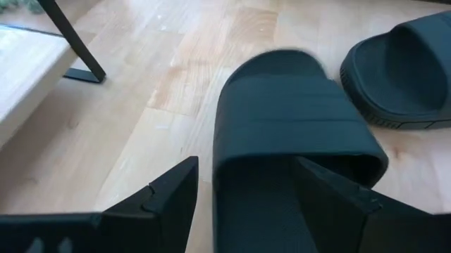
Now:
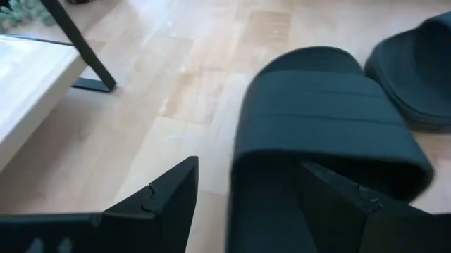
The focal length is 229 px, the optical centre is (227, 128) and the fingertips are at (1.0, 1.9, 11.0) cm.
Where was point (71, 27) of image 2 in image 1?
[61, 18]
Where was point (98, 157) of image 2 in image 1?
[88, 144]
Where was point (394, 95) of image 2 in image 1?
[364, 95]
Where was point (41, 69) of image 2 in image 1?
[32, 60]
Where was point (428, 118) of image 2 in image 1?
[392, 116]
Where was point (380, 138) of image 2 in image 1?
[343, 133]
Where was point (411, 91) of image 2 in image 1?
[380, 91]
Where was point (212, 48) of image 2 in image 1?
[201, 43]
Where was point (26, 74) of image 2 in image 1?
[17, 64]
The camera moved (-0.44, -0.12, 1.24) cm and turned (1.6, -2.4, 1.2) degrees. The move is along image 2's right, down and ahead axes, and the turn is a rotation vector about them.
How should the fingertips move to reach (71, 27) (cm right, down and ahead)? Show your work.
Match in image 1: (61, 18)
Lens distortion: small
Corrected for the turn = (61, 18) rotated by (-1.6, 2.4, -1.2) degrees = (75, 32)
Shift in y = 32 - 27 = 5 px, too small to triangulate
Depth by eye ~ 15.5 cm
Right of the camera ~ -10.7 cm
Down from the camera ~ -6.9 cm
From the fingertips = (right, down, depth) - fingertips = (-10.7, -6.9, 15.5) - (1.0, 1.9, 11.0) = (-11.7, -8.8, 4.5) cm
Would the fingertips close on that exact spot? no
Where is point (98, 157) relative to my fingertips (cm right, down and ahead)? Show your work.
Match in image 1: (88, 144)
Lens distortion: small
Corrected for the turn = (88, 144) rotated by (-1.6, 2.4, -1.2) degrees = (101, 153)
Shift in y = 153 - 157 = -4 px, too small to triangulate
Depth by eye ~ 17.4 cm
Right of the camera = (x - centre x) * depth / focal length = (98 - 227) * 17.4 / 229 = -9.8 cm
Down from the camera = (y - centre y) * depth / focal length = (157 - 128) * 17.4 / 229 = 2.2 cm
From the fingertips = (right, down, depth) - fingertips = (-9.8, 2.2, 17.4) - (1.0, 1.9, 11.0) = (-10.8, 0.3, 6.4) cm
Would the fingertips close on that exact spot? no
